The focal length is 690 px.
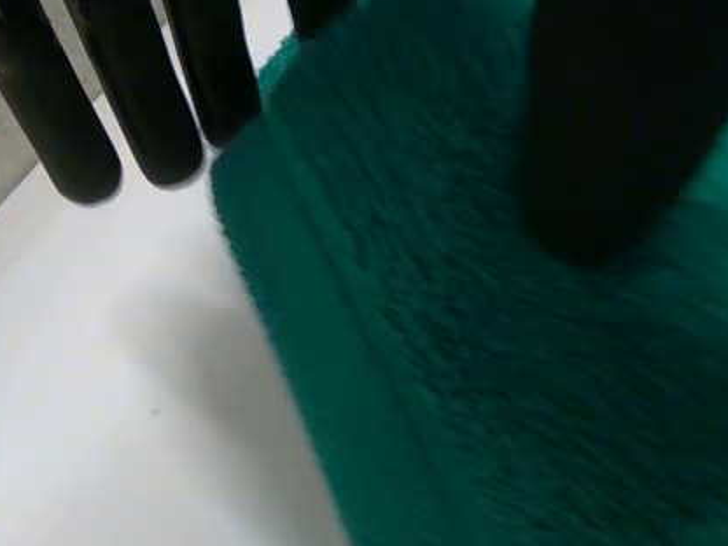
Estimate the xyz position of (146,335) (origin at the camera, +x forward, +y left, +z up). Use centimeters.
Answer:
(21.0, 6.8, -1.9)

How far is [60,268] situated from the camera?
30.2 centimetres

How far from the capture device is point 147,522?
0.154m

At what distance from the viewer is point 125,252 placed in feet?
0.867

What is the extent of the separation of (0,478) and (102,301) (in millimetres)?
69

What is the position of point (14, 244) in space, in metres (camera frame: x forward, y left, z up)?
(0.381, 0.204, 0.017)

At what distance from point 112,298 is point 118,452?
0.080 m

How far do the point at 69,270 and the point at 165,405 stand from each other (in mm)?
140

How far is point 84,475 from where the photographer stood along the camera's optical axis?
18.1cm

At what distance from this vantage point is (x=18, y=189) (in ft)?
1.579

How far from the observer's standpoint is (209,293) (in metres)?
0.204

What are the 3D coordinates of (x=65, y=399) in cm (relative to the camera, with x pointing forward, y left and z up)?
(21.5, 9.6, -4.1)

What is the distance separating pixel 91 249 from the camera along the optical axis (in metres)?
0.292

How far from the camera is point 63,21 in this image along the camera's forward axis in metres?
0.489

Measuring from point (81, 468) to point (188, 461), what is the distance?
4.5 cm

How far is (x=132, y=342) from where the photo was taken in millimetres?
213
